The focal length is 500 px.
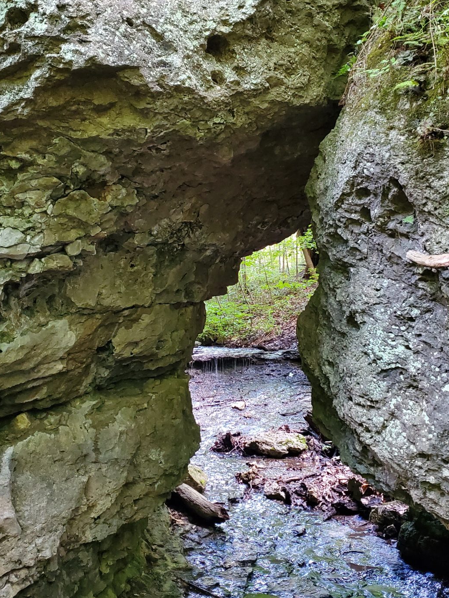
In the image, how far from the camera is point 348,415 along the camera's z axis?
364 cm

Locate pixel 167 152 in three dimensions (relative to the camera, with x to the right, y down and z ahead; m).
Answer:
(-0.41, -1.06, 3.69)

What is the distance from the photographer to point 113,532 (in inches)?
167

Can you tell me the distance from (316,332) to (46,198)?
7.58ft

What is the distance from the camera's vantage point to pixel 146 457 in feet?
14.9

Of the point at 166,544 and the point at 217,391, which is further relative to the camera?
the point at 217,391

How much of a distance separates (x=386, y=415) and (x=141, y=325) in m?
2.22

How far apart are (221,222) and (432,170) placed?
2.14 m

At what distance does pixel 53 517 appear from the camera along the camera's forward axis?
3.74 metres

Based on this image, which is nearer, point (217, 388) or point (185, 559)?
point (185, 559)

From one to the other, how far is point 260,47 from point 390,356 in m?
2.29

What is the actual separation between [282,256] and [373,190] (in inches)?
606

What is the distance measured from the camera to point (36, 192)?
346 centimetres

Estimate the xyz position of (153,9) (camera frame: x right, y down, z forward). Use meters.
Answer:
(-0.42, -1.74, 3.11)

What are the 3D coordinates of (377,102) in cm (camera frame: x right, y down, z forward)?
(101, -130, 329)

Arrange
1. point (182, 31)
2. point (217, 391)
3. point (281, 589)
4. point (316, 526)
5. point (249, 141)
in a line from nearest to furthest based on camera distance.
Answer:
point (182, 31), point (249, 141), point (281, 589), point (316, 526), point (217, 391)

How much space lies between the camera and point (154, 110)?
131 inches

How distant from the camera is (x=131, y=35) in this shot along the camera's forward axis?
119 inches

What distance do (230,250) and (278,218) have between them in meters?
0.61

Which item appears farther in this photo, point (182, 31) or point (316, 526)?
point (316, 526)

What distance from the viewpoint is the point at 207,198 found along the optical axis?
4419 mm

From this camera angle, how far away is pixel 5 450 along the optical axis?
11.8 feet

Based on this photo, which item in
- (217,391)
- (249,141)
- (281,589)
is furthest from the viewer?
(217,391)
